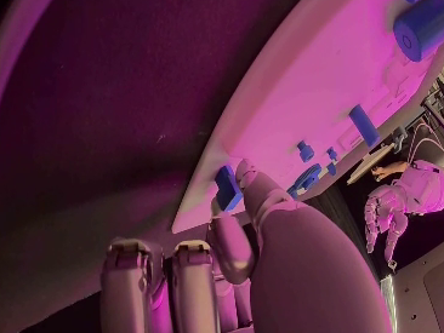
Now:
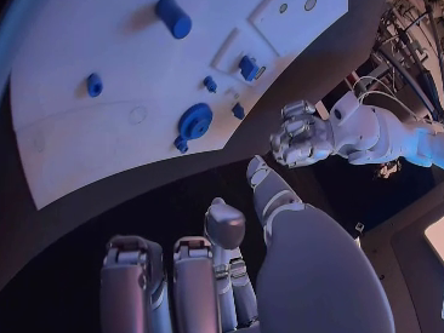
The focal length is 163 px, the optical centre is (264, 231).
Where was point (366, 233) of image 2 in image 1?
[399, 270]
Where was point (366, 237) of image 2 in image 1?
[399, 275]
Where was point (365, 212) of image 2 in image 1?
[399, 250]
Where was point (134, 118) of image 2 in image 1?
[283, 171]
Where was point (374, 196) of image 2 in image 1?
[408, 234]
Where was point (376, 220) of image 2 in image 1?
[409, 259]
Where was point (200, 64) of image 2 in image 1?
[333, 139]
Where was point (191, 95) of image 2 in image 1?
[316, 158]
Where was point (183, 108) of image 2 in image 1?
[307, 167]
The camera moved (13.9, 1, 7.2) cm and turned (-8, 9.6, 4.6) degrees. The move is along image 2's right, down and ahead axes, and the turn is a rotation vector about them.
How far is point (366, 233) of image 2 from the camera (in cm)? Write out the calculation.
Same point in image 1: (399, 270)
Lens distortion: too large to triangulate
Estimated depth ≈ 220.3 cm
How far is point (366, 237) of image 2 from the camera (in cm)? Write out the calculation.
Same point in image 1: (399, 275)
Lens distortion: too large to triangulate
Estimated depth ≈ 213.3 cm
